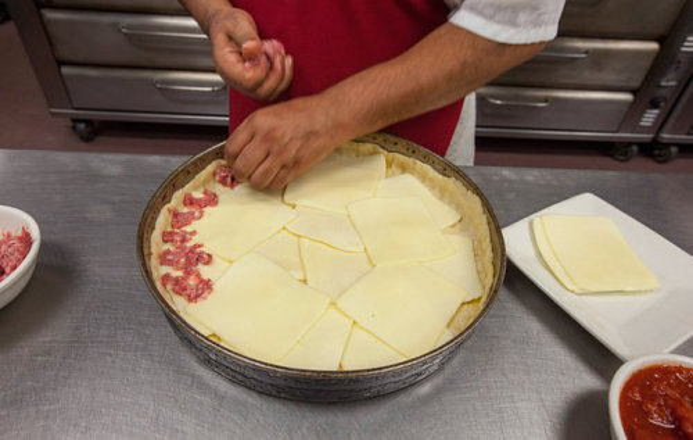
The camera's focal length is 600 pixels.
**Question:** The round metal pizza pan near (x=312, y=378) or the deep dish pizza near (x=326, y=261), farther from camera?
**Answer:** The deep dish pizza.

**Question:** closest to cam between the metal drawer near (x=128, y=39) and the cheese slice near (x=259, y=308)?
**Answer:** The cheese slice.

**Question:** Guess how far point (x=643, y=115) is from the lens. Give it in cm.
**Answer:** 151.1 cm.

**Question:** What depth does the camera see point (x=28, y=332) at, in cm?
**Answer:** 58.9 cm.

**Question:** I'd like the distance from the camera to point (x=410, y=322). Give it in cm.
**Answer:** 56.2 cm.

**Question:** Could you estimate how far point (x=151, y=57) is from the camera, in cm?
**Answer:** 138.5 cm.

